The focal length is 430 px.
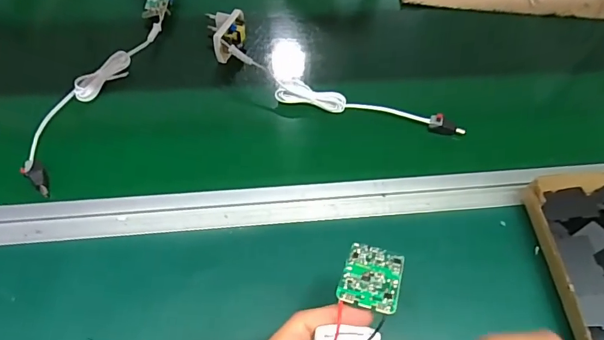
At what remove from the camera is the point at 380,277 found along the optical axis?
265 mm

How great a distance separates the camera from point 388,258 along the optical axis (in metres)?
0.281

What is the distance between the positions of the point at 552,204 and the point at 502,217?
0.049 m

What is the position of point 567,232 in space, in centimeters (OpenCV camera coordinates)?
(24.1, 5.7, 39.5)

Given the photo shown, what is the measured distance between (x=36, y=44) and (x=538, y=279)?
0.939 metres

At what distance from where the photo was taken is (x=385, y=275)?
10.50 inches

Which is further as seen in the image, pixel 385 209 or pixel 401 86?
pixel 401 86

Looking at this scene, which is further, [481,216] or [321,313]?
[481,216]

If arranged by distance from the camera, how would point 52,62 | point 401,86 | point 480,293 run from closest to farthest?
point 480,293, point 401,86, point 52,62

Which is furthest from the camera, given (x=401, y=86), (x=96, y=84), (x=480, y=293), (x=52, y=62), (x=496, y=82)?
(x=52, y=62)

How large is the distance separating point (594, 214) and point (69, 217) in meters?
0.490

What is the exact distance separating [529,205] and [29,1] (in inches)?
37.42

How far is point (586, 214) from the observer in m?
0.406

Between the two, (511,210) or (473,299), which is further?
(511,210)

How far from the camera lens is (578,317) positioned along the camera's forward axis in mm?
344

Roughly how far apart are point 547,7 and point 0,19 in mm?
951

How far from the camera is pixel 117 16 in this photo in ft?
3.004

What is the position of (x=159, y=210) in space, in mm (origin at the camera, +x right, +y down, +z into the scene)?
(-136, 39, 412)

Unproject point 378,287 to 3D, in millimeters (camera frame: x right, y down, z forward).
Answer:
(46, 70, 257)

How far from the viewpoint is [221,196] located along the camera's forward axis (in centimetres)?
41.9

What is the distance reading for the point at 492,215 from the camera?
41.9 cm

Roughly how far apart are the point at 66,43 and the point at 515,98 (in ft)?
2.745

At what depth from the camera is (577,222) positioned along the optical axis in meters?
0.398
